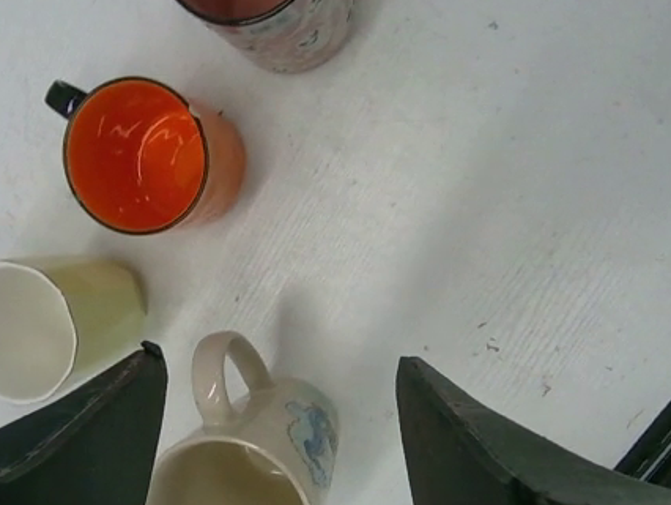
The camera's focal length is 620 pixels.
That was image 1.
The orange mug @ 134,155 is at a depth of 0.42 m.
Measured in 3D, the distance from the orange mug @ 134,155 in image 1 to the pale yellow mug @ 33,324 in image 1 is 0.13 m.
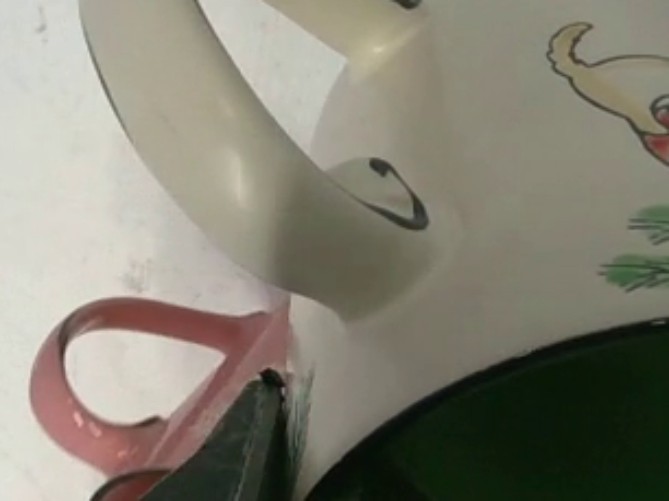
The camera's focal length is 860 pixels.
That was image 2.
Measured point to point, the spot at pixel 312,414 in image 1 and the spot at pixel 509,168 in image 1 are 0.20 m apart.
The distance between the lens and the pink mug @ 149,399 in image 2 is 0.38 m.
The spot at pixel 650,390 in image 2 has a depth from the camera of 0.16 m.
